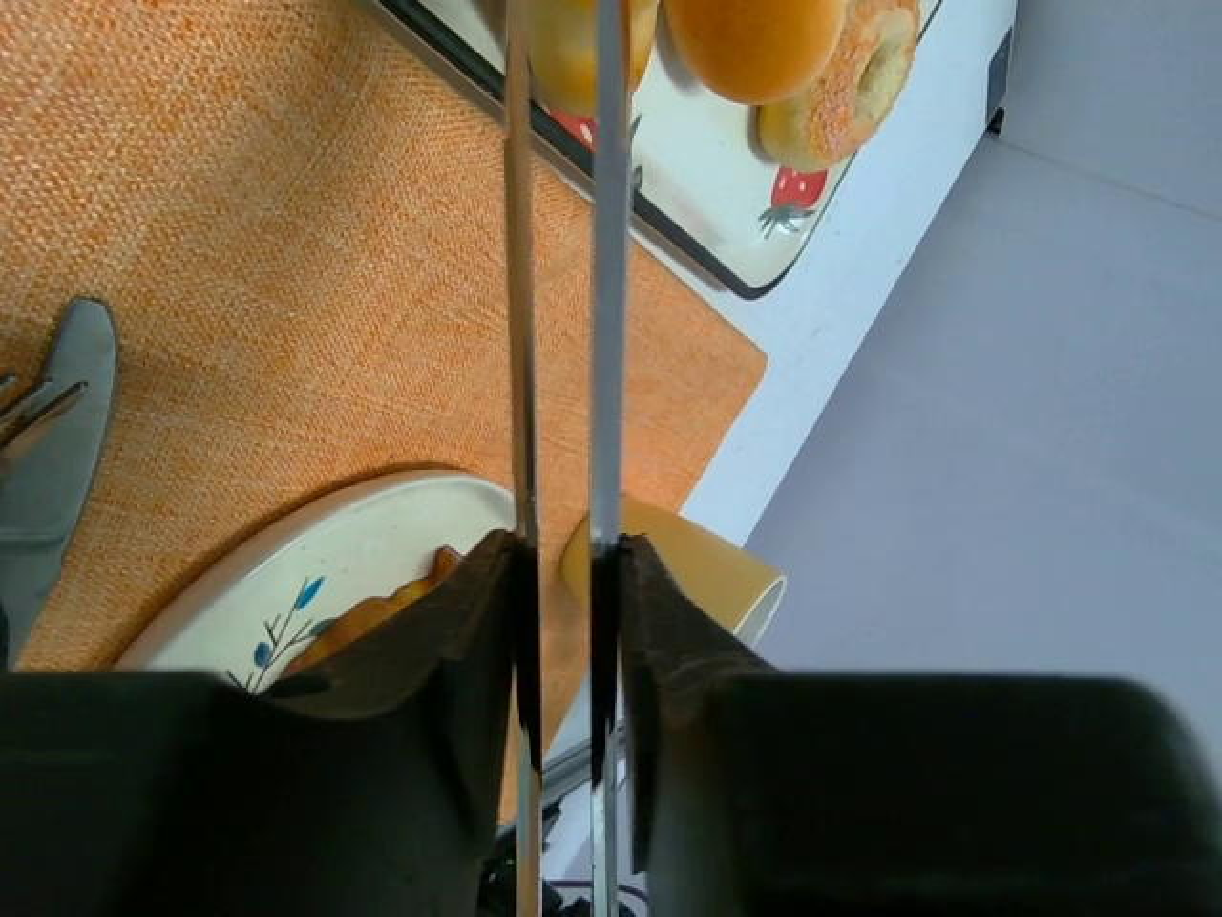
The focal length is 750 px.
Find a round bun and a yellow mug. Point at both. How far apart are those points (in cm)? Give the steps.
Round bun: pixel (753, 48), depth ~ 24.4 cm
Yellow mug: pixel (728, 581), depth ~ 36.6 cm
Difference in the image plane ~ 19.4 cm
Depth difference = 36.6 - 24.4 = 12.2 cm
Straight-line distance = sqrt(difference in the image plane**2 + depth difference**2) = sqrt(19.4**2 + 12.2**2) = 22.9 cm
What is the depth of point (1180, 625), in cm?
66.8
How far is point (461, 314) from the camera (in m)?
0.238
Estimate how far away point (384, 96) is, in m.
0.174
